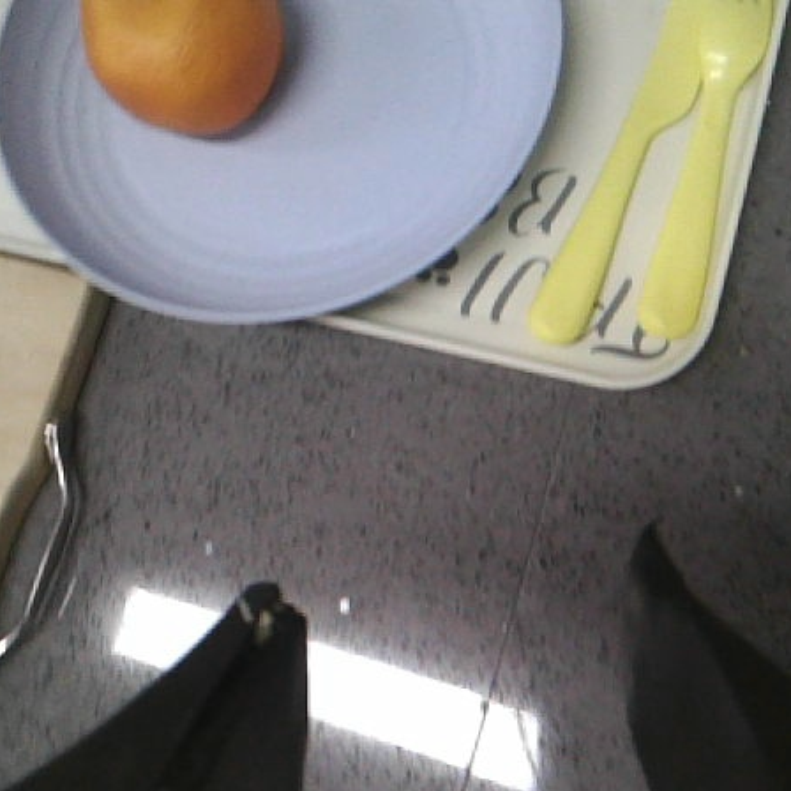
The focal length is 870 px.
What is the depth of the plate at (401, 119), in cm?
33.5
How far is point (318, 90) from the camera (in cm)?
36.3
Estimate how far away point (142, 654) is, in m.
0.334
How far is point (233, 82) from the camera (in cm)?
31.8
